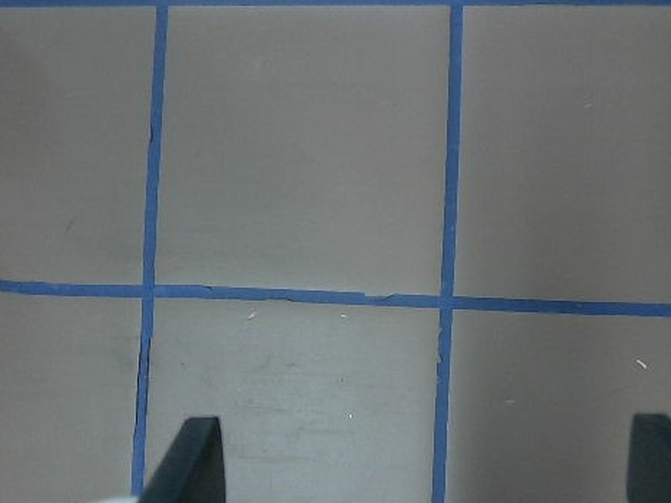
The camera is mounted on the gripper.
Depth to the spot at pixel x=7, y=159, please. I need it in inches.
roughly 22.9 inches
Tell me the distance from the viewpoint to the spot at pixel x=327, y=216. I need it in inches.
roughly 21.2 inches
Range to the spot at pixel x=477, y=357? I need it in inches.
roughly 20.2 inches
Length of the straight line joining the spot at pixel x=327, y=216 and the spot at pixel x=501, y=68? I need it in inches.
roughly 7.0 inches
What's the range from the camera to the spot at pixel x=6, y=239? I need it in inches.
roughly 22.8 inches
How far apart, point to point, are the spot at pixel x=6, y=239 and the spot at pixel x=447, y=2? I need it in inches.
roughly 16.1 inches
